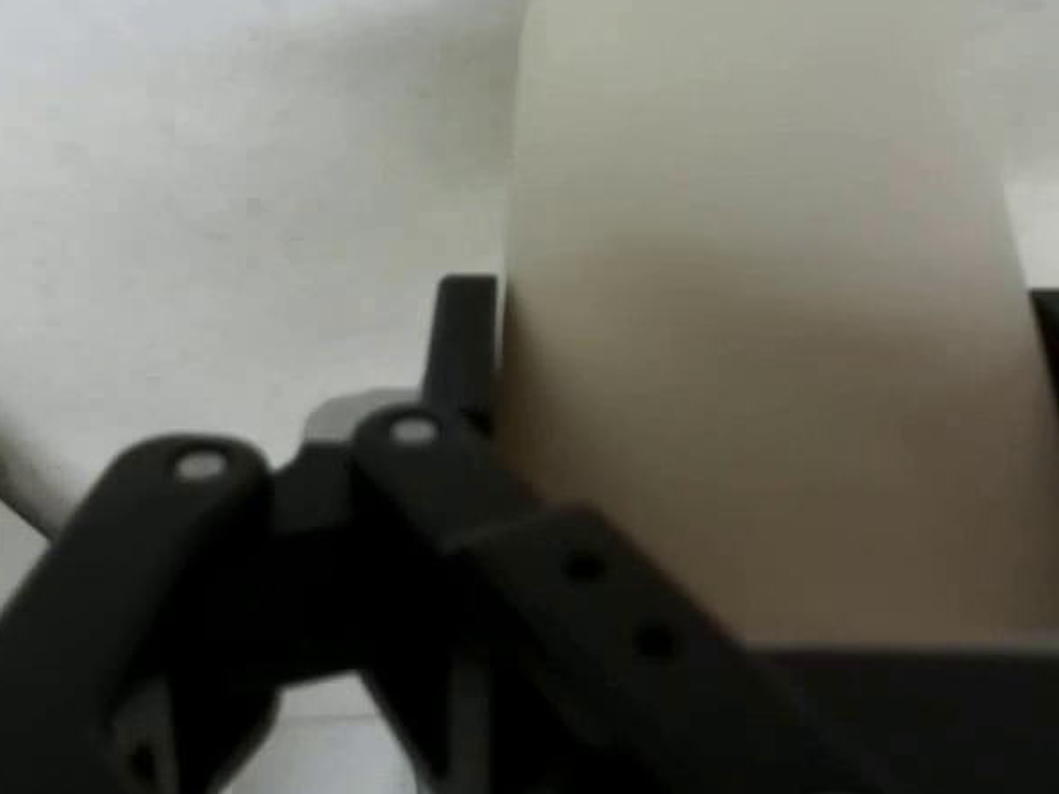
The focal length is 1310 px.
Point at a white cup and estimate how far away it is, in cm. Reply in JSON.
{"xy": [768, 181], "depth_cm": 13.4}
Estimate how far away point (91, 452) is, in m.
0.33
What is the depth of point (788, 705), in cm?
7.8
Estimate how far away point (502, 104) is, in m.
0.21
